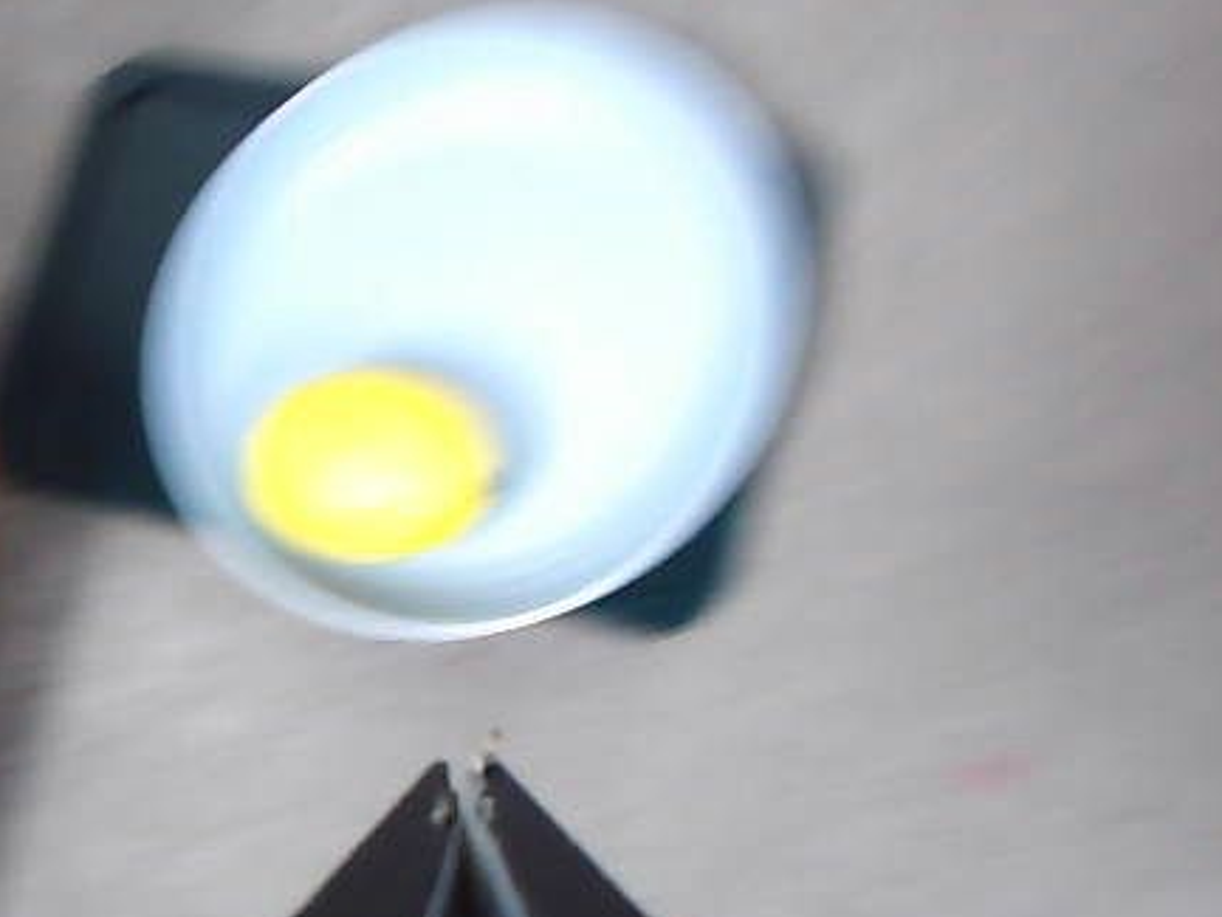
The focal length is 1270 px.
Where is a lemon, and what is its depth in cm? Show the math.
Position in the image: (371, 464)
Edges: (371, 368), (371, 562)
Size in pixels = 562 - 368 = 194 px
True size ≈ 5.7 cm
Distance from the camera = focal length * true size / size in pixels = 1270 * 5.7 / 194 = 37.3 cm
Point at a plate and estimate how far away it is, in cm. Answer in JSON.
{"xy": [557, 241], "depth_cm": 41.0}
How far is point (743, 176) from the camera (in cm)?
38.2
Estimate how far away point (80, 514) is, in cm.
44.2
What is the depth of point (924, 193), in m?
0.402
